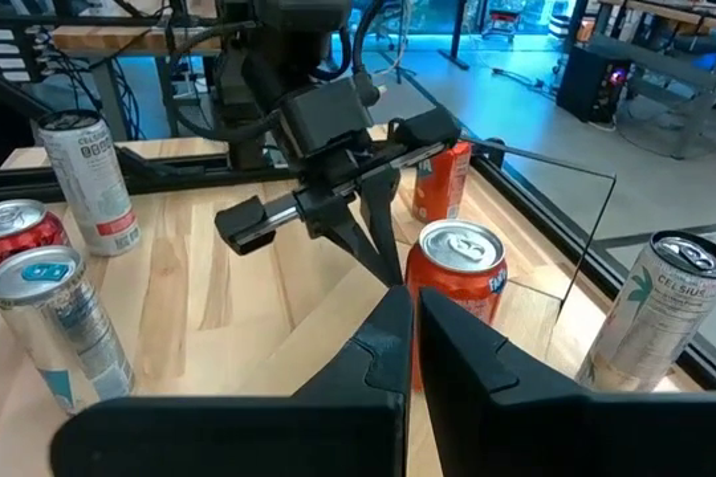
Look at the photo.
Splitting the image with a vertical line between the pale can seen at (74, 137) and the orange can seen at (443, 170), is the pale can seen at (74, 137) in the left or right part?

left

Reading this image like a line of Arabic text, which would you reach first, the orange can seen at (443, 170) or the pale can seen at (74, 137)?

the orange can

